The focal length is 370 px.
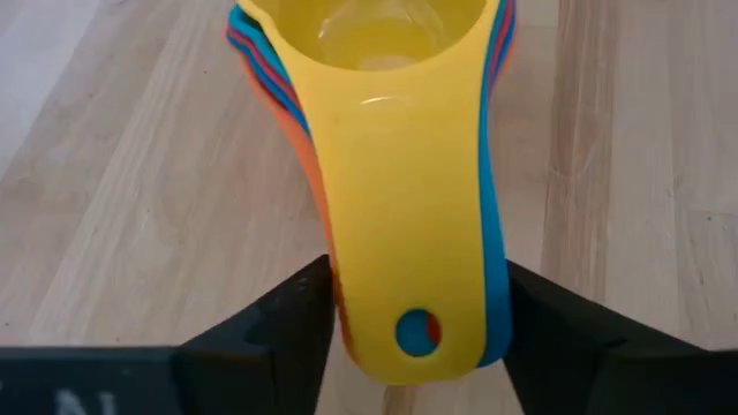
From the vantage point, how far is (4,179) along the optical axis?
0.17 metres

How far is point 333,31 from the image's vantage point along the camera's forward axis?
117 mm

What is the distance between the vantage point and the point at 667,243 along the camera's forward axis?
0.440 feet

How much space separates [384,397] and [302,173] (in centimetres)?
9.0

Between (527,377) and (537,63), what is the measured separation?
13.8 cm

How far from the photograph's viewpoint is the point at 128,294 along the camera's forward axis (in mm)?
144

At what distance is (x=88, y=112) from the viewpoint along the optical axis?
0.17m

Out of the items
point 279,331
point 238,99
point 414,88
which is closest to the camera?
point 279,331

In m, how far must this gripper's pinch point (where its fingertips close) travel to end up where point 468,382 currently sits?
0.05

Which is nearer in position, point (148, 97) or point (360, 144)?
point (360, 144)

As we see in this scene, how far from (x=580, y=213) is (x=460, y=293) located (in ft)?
0.28

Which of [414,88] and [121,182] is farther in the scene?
[121,182]

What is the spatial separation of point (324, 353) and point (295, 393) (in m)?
0.02

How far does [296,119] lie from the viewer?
0.293 feet

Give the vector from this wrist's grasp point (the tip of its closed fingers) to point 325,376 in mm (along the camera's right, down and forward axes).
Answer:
(-26, 38, 19)

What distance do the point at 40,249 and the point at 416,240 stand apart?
0.539 ft

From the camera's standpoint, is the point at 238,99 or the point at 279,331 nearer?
the point at 279,331

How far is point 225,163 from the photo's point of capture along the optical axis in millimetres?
160

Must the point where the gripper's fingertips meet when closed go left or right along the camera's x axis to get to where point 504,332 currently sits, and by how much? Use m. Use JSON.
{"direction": "right", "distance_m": 0.019}

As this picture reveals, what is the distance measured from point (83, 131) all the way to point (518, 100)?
0.646 feet

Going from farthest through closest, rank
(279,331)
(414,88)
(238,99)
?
(238,99)
(414,88)
(279,331)

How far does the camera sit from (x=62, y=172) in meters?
0.17

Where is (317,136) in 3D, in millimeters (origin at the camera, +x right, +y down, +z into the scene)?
(-12, -17, 84)

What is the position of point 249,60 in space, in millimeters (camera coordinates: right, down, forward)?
(-35, -43, 105)

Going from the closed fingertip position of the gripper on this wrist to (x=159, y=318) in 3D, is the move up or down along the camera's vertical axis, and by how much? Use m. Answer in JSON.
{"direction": "down", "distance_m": 0.022}

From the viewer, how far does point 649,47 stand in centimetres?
16.3

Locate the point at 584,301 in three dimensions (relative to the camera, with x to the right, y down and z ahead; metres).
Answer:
(0.042, 0.018, 0.074)
